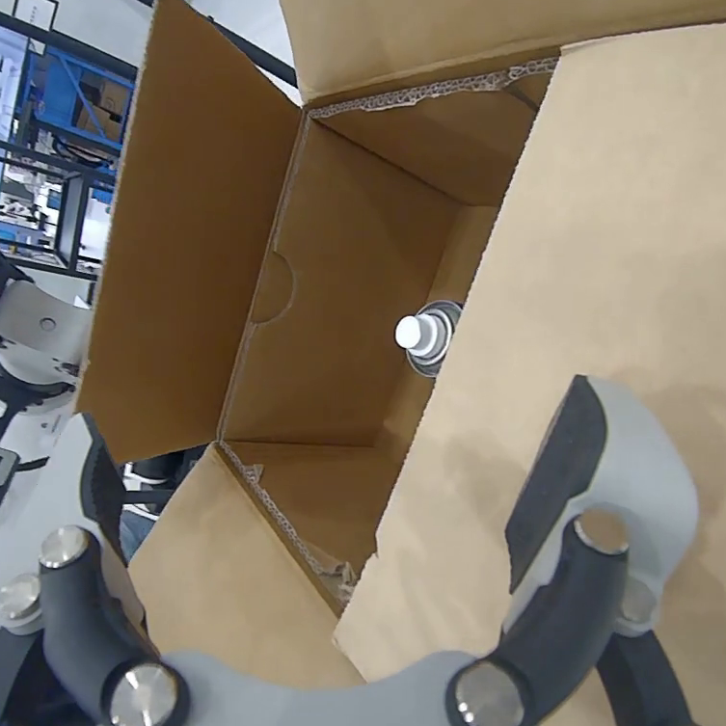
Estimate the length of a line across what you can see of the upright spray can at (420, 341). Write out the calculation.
True size: about 3.6 cm
Edges: (411, 366), (435, 302)
Size in pixels = sqrt((435 - 411)^2 + (366 - 302)^2) = 68 px
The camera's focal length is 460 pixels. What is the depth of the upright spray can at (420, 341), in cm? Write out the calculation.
Distance = focal length * true size / size in pixels = 460 * 3.6 / 68 = 24.4 cm
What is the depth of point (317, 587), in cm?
21.6
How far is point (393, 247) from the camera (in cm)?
35.2
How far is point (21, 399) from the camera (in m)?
0.33
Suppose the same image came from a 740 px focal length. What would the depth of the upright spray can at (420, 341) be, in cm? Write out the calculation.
Distance = focal length * true size / size in pixels = 740 * 3.6 / 68 = 39.2 cm
